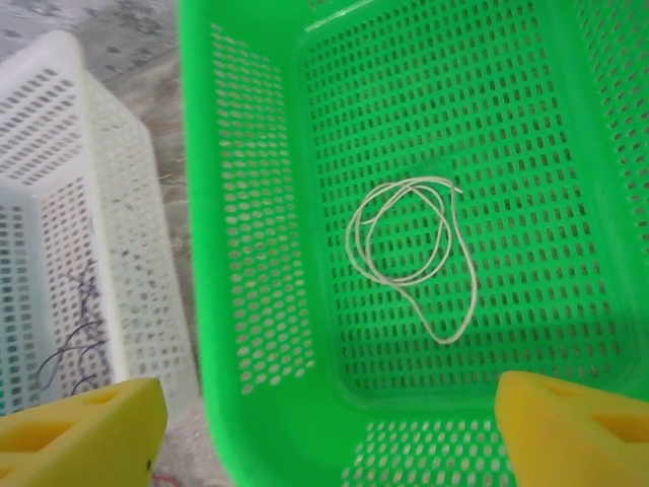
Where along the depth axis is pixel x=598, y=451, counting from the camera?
2.4 in.
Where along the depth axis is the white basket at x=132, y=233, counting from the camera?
11.6 in.
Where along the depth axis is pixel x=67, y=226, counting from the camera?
16.9 in.
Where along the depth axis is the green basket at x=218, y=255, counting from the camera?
9.1 in.
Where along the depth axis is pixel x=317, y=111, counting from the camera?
12.5 in.
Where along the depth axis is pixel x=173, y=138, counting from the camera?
15.2 in.
